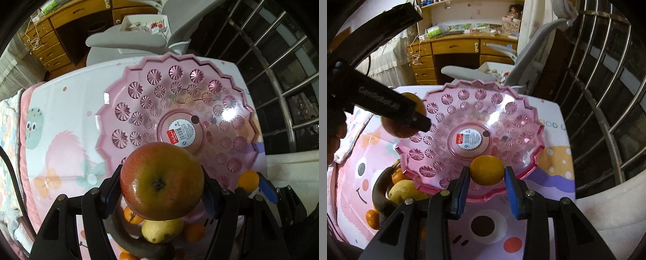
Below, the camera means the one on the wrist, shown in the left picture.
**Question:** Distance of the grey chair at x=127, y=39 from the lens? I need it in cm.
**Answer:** Approx. 24.3 cm.

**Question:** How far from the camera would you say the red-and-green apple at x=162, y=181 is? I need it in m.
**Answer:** Approx. 0.073 m.

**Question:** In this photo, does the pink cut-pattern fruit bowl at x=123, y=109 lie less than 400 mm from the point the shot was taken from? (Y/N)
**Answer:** Y.

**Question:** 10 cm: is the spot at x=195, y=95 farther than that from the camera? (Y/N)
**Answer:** Y.

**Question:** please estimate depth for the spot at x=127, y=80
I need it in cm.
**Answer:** Approx. 17.4 cm.

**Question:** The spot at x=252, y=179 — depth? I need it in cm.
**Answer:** Approx. 12.0 cm.

